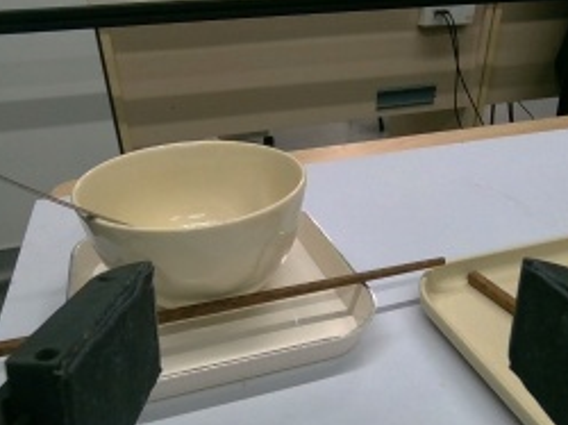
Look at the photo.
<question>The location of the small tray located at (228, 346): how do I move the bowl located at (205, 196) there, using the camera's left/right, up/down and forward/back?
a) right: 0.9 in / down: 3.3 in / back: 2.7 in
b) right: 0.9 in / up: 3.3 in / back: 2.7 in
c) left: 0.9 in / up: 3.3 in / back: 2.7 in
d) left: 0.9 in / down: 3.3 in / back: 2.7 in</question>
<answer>a</answer>
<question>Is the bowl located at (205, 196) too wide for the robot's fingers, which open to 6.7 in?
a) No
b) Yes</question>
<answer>a</answer>
